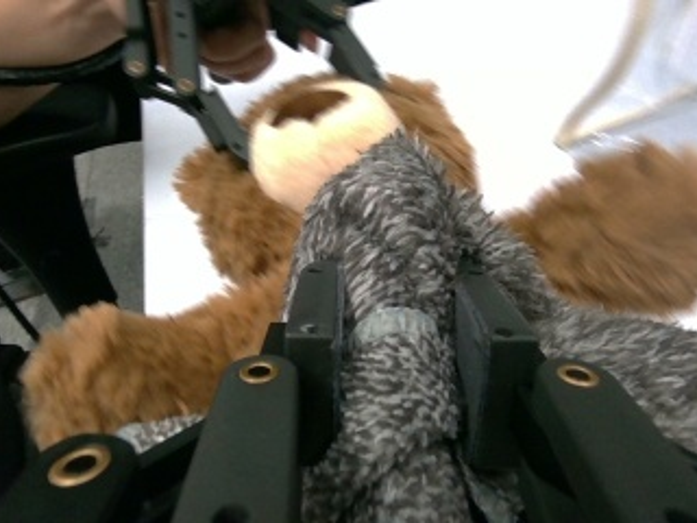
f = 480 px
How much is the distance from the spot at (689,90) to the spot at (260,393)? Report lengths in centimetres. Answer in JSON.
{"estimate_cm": 40.1}
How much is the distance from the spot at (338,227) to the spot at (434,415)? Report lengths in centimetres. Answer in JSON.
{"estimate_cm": 4.3}
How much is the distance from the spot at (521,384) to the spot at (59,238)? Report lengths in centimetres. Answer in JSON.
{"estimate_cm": 50.3}
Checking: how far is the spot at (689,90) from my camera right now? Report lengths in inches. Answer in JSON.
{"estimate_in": 13.3}
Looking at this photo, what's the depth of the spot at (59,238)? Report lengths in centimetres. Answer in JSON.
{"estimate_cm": 46.4}
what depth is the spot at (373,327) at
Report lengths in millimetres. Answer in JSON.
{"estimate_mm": 85}
